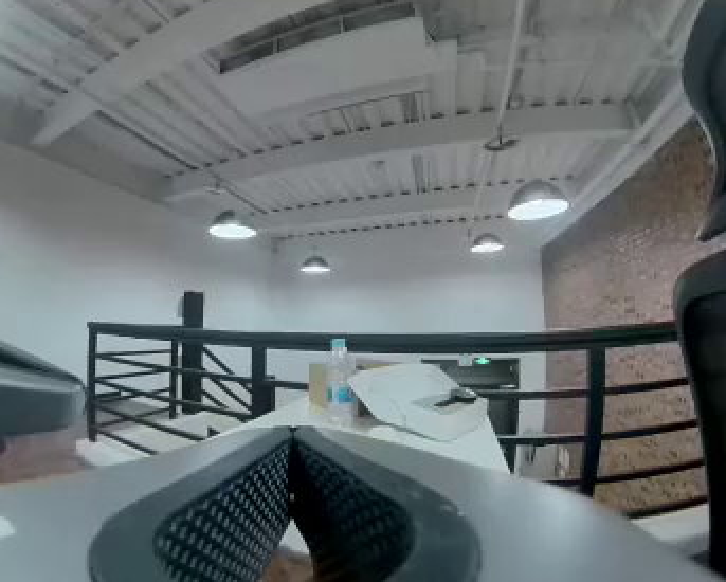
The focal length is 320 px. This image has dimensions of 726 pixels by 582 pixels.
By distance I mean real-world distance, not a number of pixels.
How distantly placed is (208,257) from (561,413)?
21.717ft

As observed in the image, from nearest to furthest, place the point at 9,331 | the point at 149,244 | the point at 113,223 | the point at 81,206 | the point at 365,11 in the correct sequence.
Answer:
1. the point at 365,11
2. the point at 9,331
3. the point at 81,206
4. the point at 113,223
5. the point at 149,244

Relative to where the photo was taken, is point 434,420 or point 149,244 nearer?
point 434,420

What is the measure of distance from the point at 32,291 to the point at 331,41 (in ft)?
11.606

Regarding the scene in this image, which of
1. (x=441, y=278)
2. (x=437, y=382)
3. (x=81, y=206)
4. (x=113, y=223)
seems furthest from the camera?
(x=441, y=278)

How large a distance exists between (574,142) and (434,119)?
191.2cm

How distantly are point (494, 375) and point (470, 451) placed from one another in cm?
632.9

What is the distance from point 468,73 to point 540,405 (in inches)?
233.68

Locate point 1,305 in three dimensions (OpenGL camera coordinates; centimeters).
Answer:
(-331.6, -19.6, -179.9)

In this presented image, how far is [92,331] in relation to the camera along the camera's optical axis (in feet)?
5.700

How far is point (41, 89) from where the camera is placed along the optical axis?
5.390 ft

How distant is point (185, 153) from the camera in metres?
3.281

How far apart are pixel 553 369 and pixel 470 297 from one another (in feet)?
6.562

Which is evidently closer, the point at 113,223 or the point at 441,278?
the point at 113,223

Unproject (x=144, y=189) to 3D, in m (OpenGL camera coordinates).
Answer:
(-2.914, 1.394, -3.538)

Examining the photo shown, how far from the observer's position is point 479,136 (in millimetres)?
2890

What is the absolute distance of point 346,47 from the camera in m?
1.693

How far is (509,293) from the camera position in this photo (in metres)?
5.961

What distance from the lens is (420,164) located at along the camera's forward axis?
4107mm

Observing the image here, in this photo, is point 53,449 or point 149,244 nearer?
point 53,449

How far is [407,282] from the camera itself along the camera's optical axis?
6238mm

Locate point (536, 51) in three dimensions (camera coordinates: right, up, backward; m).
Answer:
(1.264, 1.580, -1.808)

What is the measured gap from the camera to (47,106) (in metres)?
1.867
